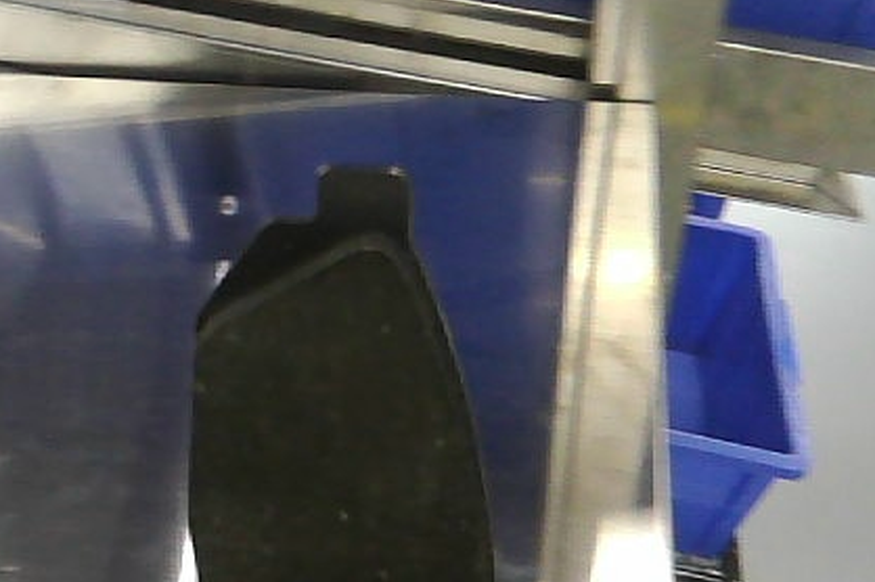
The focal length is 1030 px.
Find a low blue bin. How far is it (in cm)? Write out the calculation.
Location: (735, 419)
Endpoints: (730, 225), (741, 520)
Size in pixels = sqrt((741 - 730)**2 + (520 - 225)**2) = 295 px
Physical size ~ 31.2 cm
Distance = focal length * physical size / size in pixels = 1030 * 31.2 / 295 = 108.9 cm
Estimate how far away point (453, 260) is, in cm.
48.1
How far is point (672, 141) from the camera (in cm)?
58.5
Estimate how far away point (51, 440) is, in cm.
41.2
